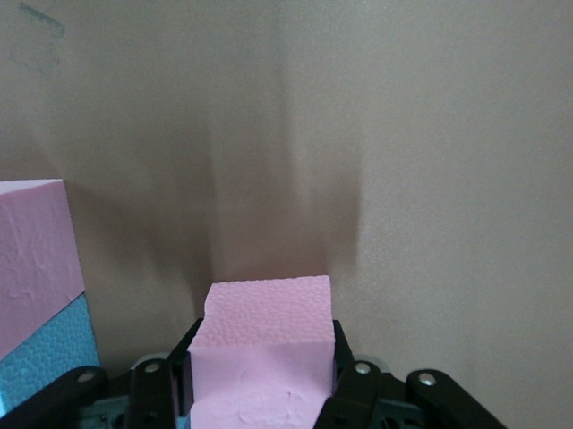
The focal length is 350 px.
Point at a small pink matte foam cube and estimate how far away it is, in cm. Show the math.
Pixel: (261, 349)
Edge pixels: (191, 353), (333, 351)
Span in pixels = √((333 - 191)² + (353 - 351)²) = 142 px
True span ≈ 5.1 cm
Distance = focal length · true span / span in pixels = 350 · 5.1 / 142 = 12.6 cm
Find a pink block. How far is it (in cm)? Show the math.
Pixel: (40, 274)
Edge pixels: (42, 180), (42, 324)
Span in pixels = 324 - 180 = 144 px
True span ≈ 6.4 cm
Distance = focal length · true span / span in pixels = 350 · 6.4 / 144 = 15.6 cm
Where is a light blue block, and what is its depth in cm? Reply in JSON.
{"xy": [63, 346], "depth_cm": 16.5}
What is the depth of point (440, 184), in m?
0.164
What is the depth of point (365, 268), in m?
0.175
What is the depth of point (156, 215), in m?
0.170
